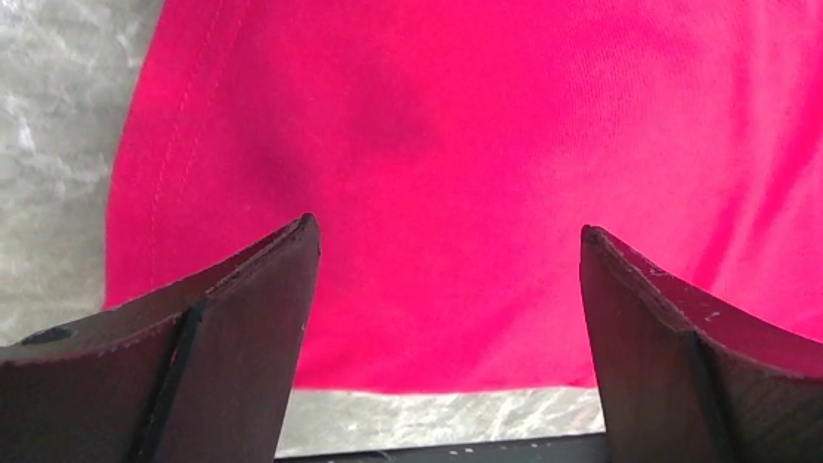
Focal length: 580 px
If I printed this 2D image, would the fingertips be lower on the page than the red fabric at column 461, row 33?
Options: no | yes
yes
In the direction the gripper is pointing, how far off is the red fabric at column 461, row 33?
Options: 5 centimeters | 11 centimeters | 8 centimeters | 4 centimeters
8 centimeters
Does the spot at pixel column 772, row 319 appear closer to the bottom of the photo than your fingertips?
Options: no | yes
yes
